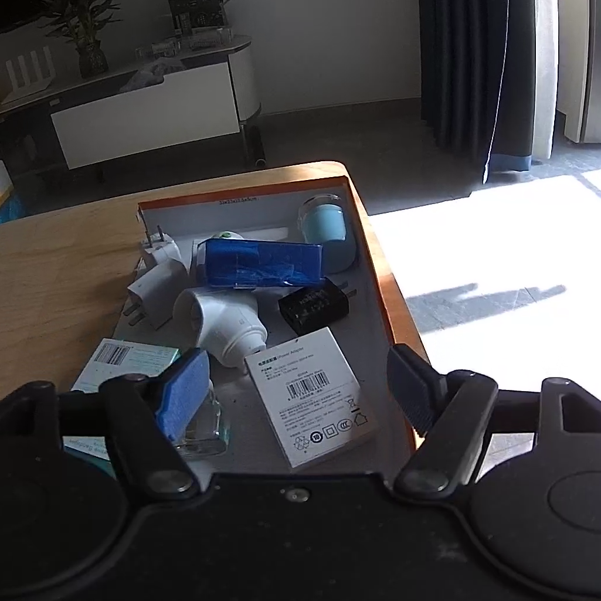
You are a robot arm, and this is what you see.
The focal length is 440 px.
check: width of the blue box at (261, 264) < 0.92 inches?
No.
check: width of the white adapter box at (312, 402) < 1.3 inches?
No.
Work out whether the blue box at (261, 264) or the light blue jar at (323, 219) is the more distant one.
The light blue jar.
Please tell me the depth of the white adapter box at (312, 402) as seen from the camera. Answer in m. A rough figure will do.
0.25 meters.
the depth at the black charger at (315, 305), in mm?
337 millimeters.
